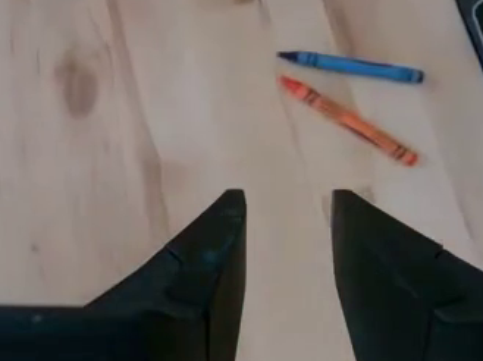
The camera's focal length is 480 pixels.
For it to be horizontally centred in the picture, the orange crayon @ <326, 106> would have to travel to the left.
Decreasing the gripper's distance from the blue crayon @ <350, 66> requires a lateral move to the right.
